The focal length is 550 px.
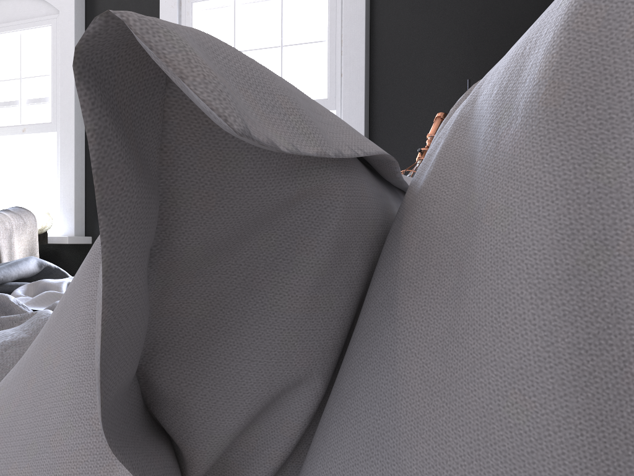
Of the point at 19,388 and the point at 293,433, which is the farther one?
the point at 19,388

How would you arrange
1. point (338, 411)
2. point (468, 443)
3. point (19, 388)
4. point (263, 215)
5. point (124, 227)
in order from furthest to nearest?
point (19, 388) > point (338, 411) > point (263, 215) > point (468, 443) > point (124, 227)

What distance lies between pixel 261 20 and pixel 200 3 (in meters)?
0.61

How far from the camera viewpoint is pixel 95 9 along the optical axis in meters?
5.17

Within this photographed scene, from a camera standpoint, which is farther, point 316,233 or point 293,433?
point 293,433

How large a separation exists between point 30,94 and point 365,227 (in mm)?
5915

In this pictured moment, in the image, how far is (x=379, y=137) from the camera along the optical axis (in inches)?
168

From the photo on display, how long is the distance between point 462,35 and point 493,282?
4.23 metres

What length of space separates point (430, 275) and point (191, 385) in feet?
0.51

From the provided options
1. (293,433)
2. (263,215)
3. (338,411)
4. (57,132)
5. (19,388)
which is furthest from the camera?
(57,132)

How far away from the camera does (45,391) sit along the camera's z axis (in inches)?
16.4

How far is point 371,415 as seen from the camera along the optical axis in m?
0.30

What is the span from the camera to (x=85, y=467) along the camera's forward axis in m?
0.37

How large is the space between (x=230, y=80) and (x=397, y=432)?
7.5 inches

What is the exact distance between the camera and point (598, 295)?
0.73ft

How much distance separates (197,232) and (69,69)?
5564 millimetres

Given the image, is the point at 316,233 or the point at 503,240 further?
the point at 316,233

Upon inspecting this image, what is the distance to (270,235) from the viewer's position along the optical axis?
32 cm

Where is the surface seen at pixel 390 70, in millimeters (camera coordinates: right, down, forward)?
(565, -1374, 4227)

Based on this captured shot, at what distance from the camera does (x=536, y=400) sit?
23 centimetres

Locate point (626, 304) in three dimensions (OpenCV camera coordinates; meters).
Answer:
(0.12, 0.02, 0.22)

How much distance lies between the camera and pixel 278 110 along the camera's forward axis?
24 centimetres

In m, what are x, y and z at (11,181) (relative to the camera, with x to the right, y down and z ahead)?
(-3.06, -0.68, 5.50)
